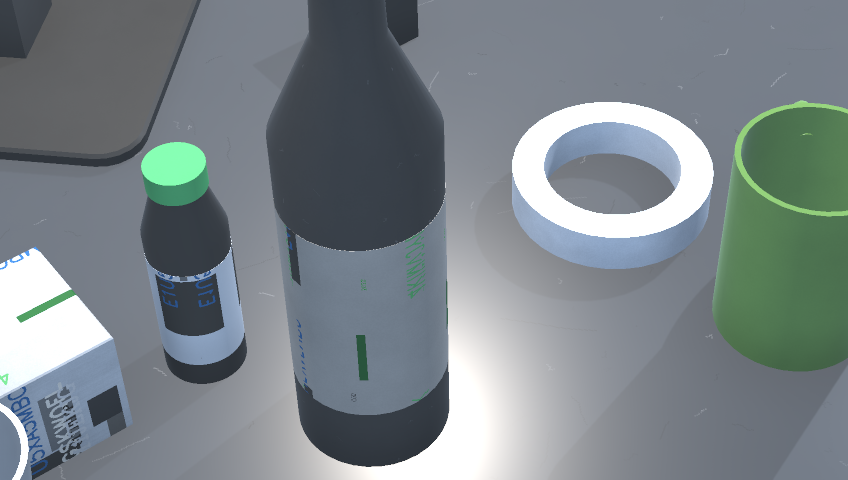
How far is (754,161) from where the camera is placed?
0.848 m

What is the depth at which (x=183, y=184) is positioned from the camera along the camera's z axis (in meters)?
0.772

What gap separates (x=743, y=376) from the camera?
856 millimetres

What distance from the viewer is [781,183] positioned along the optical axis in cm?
87.0

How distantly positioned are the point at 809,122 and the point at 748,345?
0.117 meters

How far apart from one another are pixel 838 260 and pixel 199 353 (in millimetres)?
316

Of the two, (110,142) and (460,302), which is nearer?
(460,302)

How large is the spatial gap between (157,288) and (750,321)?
11.64 inches

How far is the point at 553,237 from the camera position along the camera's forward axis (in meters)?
0.911

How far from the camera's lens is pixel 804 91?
3.321ft

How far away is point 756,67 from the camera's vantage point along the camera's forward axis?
1.029m

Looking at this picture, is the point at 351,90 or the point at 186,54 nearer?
the point at 351,90

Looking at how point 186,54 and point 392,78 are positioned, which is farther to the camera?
point 186,54

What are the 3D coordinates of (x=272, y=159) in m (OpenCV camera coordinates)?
(-0.064, -0.034, 0.707)

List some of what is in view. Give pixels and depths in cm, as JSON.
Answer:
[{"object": "mug", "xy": [784, 244], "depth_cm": 79.9}]

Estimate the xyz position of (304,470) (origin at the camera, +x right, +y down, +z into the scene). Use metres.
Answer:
(-0.058, 0.112, 0.820)

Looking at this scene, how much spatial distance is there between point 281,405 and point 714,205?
0.274 meters

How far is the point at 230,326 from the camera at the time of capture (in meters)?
0.842
